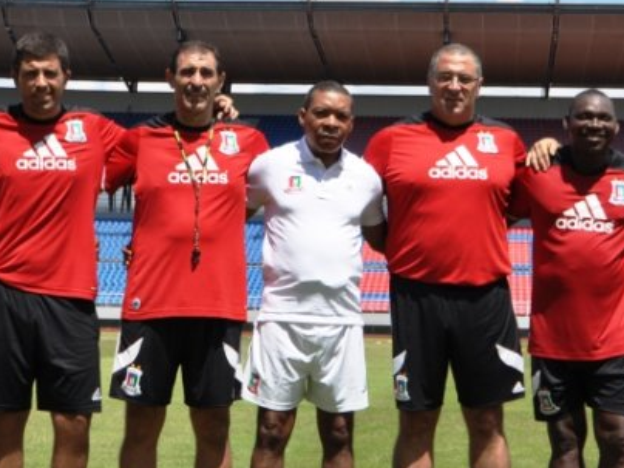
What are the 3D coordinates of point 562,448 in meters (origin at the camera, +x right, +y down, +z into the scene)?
(1.22, 1.05, 5.78)

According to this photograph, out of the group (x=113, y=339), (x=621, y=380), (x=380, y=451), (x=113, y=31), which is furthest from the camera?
(x=113, y=31)

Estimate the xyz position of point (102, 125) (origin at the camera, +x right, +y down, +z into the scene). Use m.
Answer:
(-1.07, -0.56, 6.24)

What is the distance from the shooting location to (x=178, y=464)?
31.0 ft

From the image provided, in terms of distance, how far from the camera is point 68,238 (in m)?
5.94

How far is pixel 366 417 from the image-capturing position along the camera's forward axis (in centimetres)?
1284

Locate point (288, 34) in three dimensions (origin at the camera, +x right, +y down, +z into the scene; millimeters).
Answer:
(-720, -6064, 36513)

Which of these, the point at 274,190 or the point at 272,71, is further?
the point at 272,71

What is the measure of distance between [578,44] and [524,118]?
564 centimetres

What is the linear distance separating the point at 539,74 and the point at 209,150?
111ft

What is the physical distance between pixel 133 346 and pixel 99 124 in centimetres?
118

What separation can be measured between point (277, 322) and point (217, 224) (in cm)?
56

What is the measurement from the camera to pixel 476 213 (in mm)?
5858

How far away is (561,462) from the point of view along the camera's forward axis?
5770 mm

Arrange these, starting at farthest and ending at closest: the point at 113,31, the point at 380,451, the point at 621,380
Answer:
the point at 113,31
the point at 380,451
the point at 621,380

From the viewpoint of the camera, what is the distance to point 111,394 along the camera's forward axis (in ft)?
18.8

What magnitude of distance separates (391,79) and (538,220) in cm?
3405

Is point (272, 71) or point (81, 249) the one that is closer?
point (81, 249)

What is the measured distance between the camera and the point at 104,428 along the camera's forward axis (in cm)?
1196

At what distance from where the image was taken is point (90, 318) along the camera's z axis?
19.8 ft

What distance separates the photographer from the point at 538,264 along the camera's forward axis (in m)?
6.04

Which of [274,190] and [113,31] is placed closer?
[274,190]

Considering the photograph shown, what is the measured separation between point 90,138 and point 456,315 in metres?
2.03
